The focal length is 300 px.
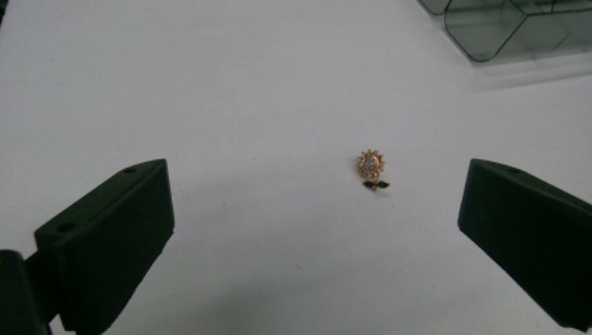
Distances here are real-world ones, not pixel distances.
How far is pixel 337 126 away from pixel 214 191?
3.19 inches

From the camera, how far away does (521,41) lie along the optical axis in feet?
0.687

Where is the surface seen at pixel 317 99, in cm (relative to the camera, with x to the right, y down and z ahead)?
(1.4, -4.3, 19.1)

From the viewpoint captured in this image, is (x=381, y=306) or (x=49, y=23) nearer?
(x=381, y=306)

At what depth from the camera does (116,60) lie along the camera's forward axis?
18.9 centimetres

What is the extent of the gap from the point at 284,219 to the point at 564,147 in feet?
0.625

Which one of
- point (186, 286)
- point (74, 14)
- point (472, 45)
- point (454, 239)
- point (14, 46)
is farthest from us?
point (472, 45)

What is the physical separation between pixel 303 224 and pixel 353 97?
0.310ft

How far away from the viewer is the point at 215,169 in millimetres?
157

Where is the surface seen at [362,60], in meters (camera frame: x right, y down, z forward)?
(0.047, -0.077, 0.217)

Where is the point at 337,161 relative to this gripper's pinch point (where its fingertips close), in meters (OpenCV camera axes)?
(0.013, -0.011, 0.055)

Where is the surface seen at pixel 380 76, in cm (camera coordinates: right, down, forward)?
(5.8, -6.4, 21.0)

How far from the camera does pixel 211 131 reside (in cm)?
16.9

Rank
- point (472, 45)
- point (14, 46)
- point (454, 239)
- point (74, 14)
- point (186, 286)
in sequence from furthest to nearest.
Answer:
1. point (472, 45)
2. point (74, 14)
3. point (14, 46)
4. point (454, 239)
5. point (186, 286)

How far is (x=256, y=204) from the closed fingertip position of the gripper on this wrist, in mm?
47

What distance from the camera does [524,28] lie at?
0.197 m

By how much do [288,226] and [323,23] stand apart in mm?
169

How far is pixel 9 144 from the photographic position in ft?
0.495

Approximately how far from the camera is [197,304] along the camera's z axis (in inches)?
4.83

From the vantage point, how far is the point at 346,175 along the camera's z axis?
0.538ft

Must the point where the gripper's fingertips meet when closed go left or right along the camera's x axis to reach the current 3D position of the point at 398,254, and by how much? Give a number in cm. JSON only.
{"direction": "right", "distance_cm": 3.9}

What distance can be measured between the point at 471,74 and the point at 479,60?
0.046ft

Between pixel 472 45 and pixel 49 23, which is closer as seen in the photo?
pixel 49 23

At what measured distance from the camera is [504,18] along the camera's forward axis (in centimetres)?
19.9

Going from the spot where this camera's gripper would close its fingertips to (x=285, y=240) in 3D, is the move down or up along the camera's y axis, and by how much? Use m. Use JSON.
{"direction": "down", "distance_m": 0.026}

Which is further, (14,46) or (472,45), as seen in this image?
(472,45)

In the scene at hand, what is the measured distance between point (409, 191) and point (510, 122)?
10.1cm
